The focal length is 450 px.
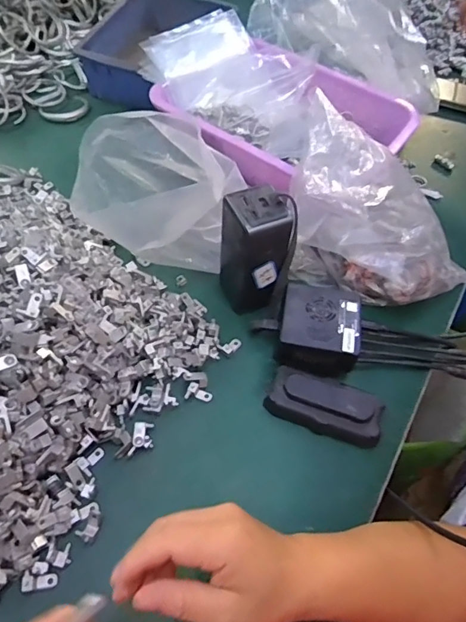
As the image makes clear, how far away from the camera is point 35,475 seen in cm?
36.4

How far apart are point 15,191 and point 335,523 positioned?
50.8 centimetres

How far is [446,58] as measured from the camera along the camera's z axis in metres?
0.787

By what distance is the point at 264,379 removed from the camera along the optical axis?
45.0 cm

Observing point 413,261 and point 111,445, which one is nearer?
point 111,445

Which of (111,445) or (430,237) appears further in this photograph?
(430,237)

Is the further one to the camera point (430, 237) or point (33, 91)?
point (33, 91)

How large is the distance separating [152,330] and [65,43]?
565 millimetres

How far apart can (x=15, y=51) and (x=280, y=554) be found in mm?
760

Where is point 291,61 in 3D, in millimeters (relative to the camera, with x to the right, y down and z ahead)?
(82, -350, 636)

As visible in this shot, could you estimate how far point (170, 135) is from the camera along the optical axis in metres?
0.481

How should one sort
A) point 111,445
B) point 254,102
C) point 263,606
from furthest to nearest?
point 254,102 > point 111,445 > point 263,606

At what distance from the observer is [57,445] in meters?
0.368

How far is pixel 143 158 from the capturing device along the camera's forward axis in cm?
49.3

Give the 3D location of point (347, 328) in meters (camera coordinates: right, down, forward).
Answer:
(0.108, 0.017, 0.428)

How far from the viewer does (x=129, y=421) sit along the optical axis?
417mm

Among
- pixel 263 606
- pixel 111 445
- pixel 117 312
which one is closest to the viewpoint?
pixel 263 606

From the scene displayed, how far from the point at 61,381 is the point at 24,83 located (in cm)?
51.9

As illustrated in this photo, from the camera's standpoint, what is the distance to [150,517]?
37.8 centimetres

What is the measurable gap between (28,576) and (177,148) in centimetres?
41.5

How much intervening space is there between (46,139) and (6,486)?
51.1cm

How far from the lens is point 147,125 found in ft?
1.570

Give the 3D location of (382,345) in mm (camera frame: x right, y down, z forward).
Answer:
(154, 36, 467)
